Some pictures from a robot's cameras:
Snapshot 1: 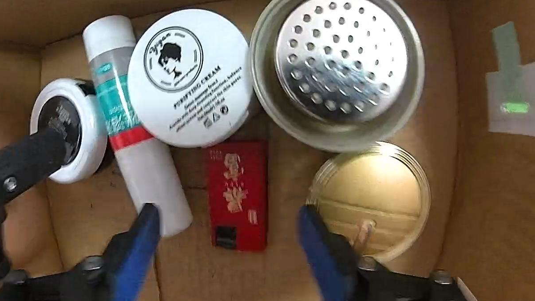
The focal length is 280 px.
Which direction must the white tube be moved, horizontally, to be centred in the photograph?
right

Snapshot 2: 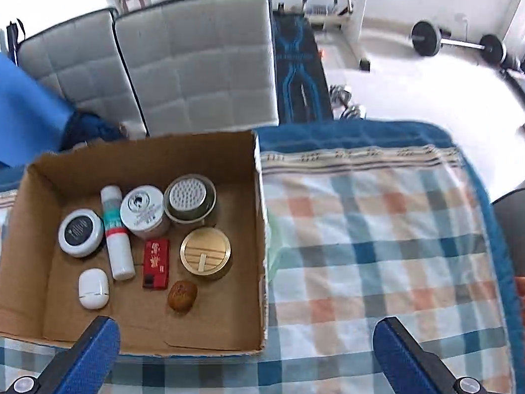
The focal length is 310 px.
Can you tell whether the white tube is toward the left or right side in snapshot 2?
left

